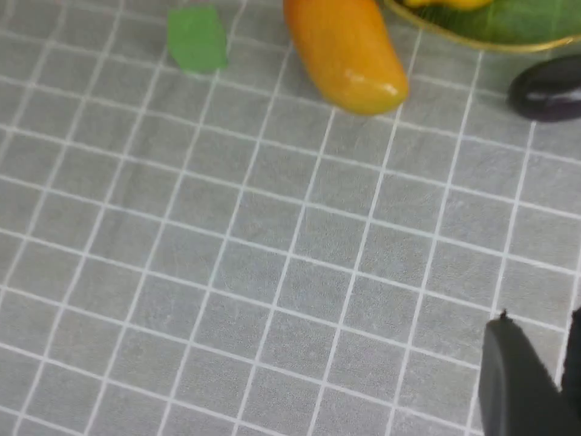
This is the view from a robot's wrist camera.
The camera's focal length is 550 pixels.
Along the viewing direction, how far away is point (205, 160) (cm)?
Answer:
42.1 cm
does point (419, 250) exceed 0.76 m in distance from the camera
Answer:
No
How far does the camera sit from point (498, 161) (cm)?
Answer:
38.8 cm
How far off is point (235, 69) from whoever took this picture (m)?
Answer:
0.439 m
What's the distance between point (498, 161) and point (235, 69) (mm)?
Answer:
213 mm
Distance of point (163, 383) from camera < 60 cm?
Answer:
Yes
